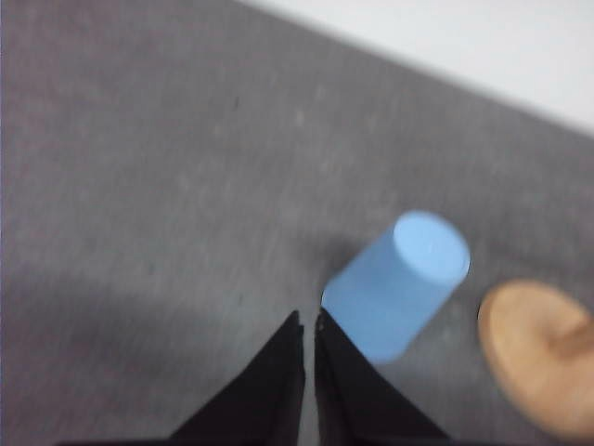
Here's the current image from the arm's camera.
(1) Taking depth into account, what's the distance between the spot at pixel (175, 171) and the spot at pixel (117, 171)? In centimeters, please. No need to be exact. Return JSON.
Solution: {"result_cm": 5}
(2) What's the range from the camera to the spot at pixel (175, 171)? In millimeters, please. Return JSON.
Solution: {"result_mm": 407}
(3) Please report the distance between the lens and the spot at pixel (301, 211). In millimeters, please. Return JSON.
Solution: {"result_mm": 423}
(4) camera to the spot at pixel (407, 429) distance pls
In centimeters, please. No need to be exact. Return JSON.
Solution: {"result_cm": 7}
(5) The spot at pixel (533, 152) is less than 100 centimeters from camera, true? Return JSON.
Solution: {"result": true}
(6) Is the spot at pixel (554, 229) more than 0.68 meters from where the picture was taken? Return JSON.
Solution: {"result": false}
